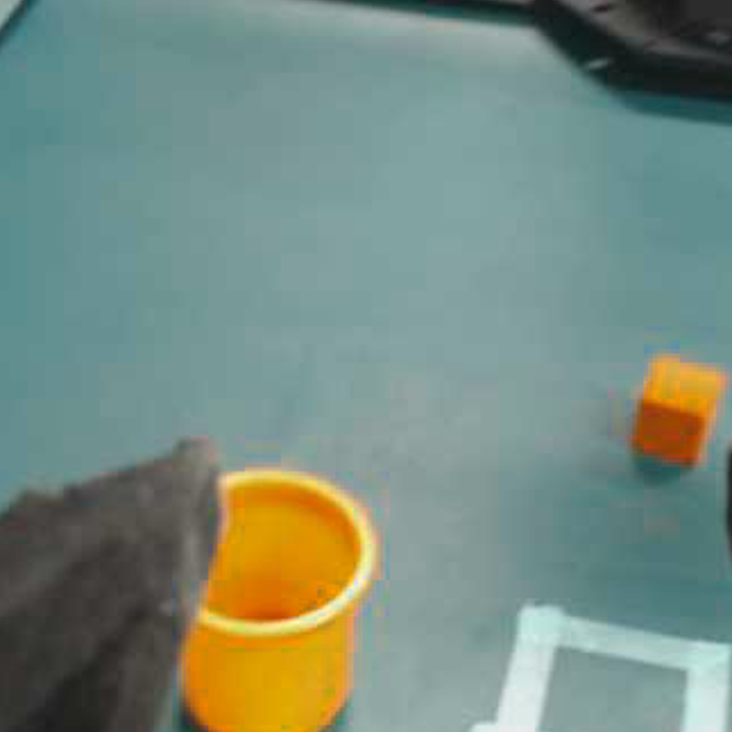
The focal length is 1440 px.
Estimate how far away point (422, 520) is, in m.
0.48
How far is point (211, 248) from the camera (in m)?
0.59
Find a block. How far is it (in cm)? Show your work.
Position in the image: (678, 409)
Edges: (660, 463), (691, 364)
Span in pixels = √((691 − 660)² + (463 − 364)²) = 104 px
True span ≈ 3.7 cm
Depth = focal length × true span ÷ span in pixels = 1440 × 3.7 ÷ 104 = 51.2 cm
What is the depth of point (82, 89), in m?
0.68
